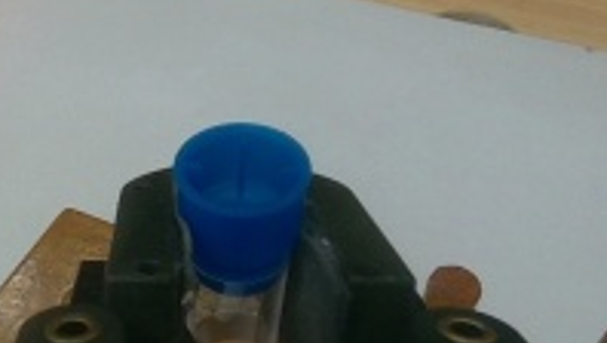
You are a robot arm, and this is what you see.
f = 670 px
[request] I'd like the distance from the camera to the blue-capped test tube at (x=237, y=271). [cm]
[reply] 7.1 cm
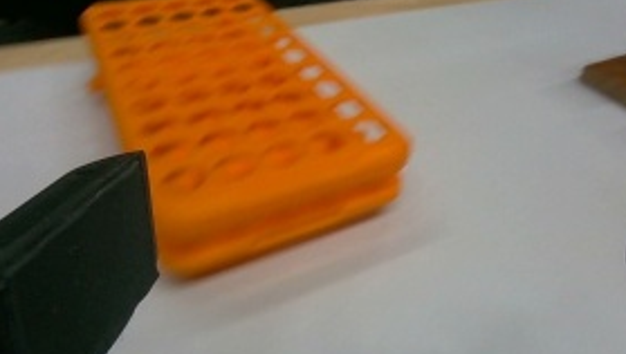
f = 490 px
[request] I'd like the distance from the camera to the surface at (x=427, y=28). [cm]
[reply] 45.6 cm
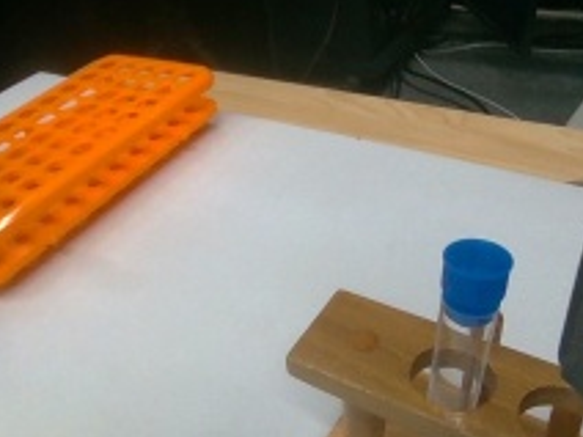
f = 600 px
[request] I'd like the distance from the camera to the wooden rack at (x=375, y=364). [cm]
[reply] 18.2 cm
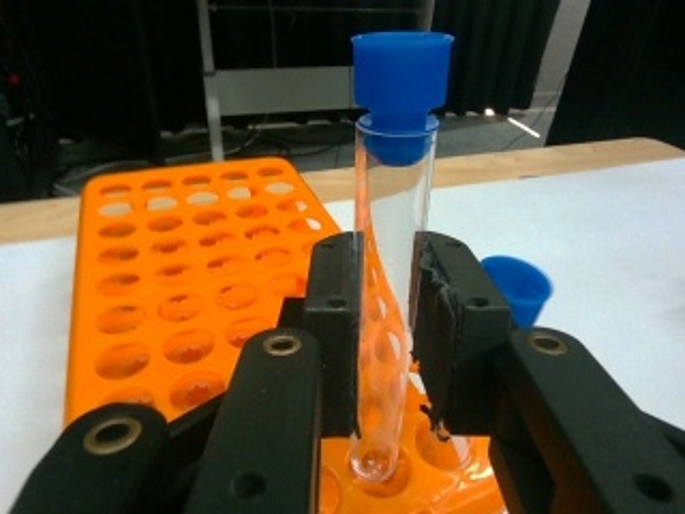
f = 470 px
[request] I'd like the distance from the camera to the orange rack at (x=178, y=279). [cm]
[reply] 20.2 cm
